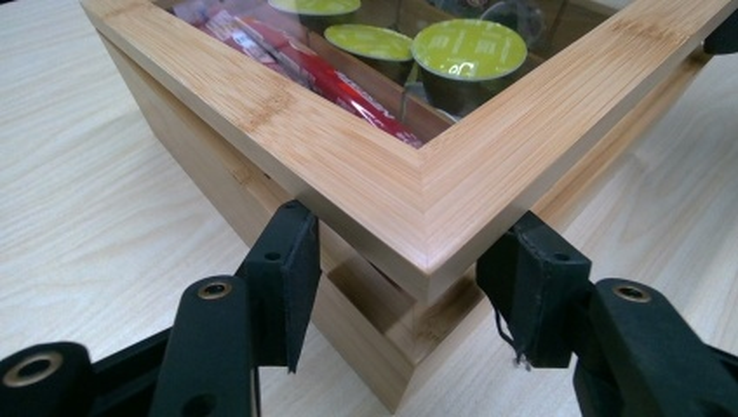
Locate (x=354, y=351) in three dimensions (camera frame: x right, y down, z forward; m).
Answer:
(-0.005, 0.052, 0.137)

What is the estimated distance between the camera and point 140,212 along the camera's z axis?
0.215 meters

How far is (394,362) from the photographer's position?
0.099 metres

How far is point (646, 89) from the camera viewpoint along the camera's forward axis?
110 mm

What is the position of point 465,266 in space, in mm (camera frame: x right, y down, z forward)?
(20, 12, 79)

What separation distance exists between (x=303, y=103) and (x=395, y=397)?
0.097 m

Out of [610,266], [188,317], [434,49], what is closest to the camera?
[188,317]

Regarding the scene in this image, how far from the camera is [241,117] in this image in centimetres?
10.1

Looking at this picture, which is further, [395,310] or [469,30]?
[469,30]

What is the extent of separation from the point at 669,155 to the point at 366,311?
0.262m

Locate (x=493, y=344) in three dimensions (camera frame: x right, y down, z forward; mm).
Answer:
(57, 63, 174)

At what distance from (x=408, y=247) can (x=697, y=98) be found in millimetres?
340

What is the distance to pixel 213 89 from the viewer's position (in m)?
0.115

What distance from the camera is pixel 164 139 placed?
0.754ft

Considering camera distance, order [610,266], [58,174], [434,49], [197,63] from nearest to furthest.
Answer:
[197,63] < [434,49] < [610,266] < [58,174]

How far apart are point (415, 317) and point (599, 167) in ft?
0.288

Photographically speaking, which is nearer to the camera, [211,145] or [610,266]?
[211,145]

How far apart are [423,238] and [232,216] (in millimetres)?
139

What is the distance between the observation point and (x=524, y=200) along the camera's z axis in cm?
8.3

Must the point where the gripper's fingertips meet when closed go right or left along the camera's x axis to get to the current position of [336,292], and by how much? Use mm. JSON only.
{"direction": "left", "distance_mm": 18}

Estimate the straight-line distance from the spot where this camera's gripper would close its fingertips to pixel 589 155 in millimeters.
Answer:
73

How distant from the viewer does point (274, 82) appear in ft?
0.377

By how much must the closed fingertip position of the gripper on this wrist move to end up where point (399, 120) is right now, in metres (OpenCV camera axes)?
(0.004, -0.046, 0.051)

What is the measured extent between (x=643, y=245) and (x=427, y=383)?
14.5 cm

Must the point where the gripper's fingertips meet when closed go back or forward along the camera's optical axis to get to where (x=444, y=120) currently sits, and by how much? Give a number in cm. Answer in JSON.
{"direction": "forward", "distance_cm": 3.7}

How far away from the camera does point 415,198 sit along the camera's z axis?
79 mm
